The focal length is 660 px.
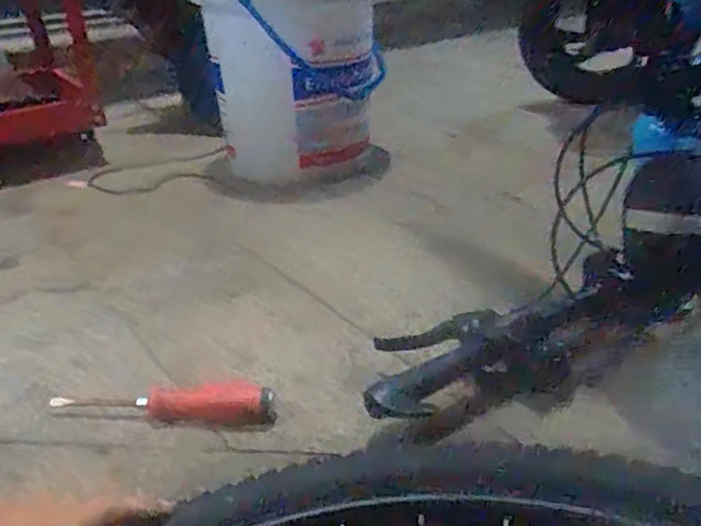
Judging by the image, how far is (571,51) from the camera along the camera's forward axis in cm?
120.2

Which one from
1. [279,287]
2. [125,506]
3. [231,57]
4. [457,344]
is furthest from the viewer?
[231,57]

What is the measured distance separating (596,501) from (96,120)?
3.721 feet

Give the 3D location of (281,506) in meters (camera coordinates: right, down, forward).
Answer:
(-0.049, 0.171, 0.461)

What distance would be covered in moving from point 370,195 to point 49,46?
745mm

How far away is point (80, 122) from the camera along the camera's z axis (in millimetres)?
1267

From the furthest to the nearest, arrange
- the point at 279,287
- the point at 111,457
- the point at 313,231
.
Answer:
the point at 313,231, the point at 279,287, the point at 111,457

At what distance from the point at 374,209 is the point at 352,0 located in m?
0.338

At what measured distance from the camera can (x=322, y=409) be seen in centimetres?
63.0

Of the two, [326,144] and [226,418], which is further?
[326,144]

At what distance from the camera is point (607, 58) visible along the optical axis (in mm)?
1156

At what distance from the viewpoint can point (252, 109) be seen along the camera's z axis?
3.732 feet

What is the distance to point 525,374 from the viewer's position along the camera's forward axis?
2.028ft

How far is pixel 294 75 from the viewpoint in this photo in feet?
3.328

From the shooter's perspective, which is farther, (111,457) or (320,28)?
(320,28)

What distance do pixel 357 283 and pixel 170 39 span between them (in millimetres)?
685

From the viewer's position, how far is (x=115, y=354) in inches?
27.45

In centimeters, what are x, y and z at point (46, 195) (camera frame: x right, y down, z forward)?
(-48.3, -10.7, 104.3)

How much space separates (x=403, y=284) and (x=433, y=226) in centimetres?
23.8

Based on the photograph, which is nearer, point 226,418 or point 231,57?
point 226,418

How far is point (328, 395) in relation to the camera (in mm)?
646

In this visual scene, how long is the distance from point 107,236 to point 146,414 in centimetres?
42.8

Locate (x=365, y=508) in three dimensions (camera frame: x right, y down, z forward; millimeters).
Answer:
(10, 169, 451)
